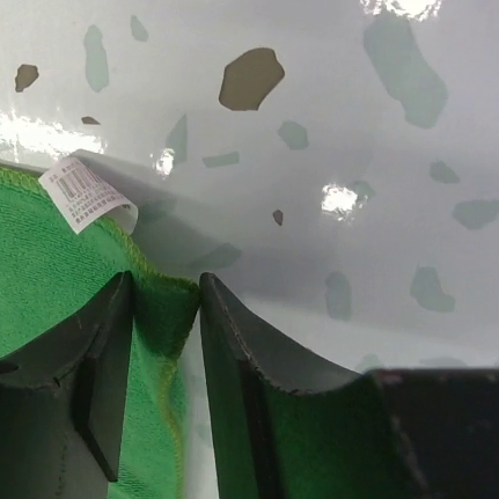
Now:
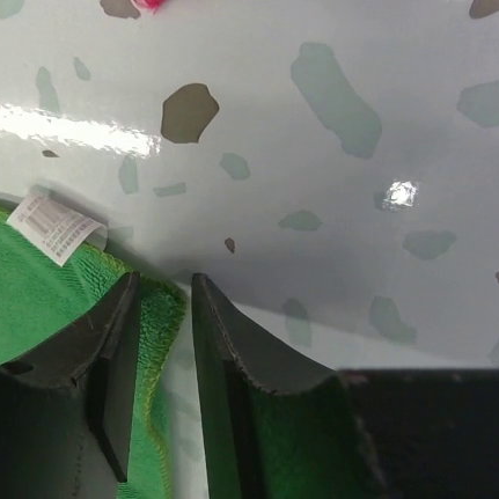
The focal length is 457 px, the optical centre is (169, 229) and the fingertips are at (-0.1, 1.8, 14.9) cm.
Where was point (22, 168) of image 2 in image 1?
[55, 136]
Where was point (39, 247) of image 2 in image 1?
[64, 214]
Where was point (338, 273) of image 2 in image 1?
[386, 244]
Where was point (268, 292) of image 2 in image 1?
[312, 265]
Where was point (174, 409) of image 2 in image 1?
[194, 394]
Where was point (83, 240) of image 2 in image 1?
[108, 212]
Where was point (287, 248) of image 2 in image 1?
[337, 220]
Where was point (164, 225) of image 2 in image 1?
[210, 196]
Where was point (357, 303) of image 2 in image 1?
[401, 273]
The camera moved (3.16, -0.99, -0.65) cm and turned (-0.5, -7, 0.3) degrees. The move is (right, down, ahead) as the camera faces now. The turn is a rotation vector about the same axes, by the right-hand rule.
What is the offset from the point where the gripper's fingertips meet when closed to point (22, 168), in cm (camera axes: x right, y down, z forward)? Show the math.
Match in image 1: (55, 136)
Lens distortion: small
With the camera's turn undone = (55, 136) rotated by (0.5, 7, -0.3) degrees = (112, 134)
Disparity in x = 112 - 22 = 90 px
Pixels from centre = 112 - 169 = -57 px
Depth = (focal length * move right - pixels from centre * move ahead) / disparity = (457 * 3.16 - (-57) * (-0.65)) / 90 = (1444.12 - 37.05) / 90 = 1407.07 / 90 = 15.6 cm
Right of the camera = (x - centre x) * depth / focal length = (22 - 169) * 15.6 / 457 = -5.0 cm
Down from the camera = (y - centre y) * depth / focal length = (168 - 229) * 15.6 / 457 = -2.1 cm
Offset = (right, down, depth) - fingertips = (-5.0, -2.1, 15.6) - (-0.1, 1.8, 14.9) = (-4.9, -3.9, 0.7) cm
Between the fingers? no
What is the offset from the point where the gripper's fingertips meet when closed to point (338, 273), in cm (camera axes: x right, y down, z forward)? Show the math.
Match in image 1: (386, 244)
Lens distortion: small
With the camera's turn undone = (386, 244) rotated by (0.5, 7, -0.3) degrees = (459, 240)
Disparity in x = 459 - 338 = 121 px
Pixels from centre = 459 - 169 = 290 px
Depth = (focal length * move right - pixels from centre * move ahead) / disparity = (457 * 3.16 - 290 * (-0.65)) / 121 = (1444.12 - (-188.5)) / 121 = 1632.62 / 121 = 13.5 cm
Right of the camera = (x - centre x) * depth / focal length = (338 - 169) * 13.5 / 457 = 5.0 cm
Down from the camera = (y - centre y) * depth / focal length = (273 - 229) * 13.5 / 457 = 1.3 cm
Offset = (right, down, depth) - fingertips = (5.0, 1.3, 13.5) - (-0.1, 1.8, 14.9) = (5.1, -0.5, -1.4) cm
Between the fingers? no
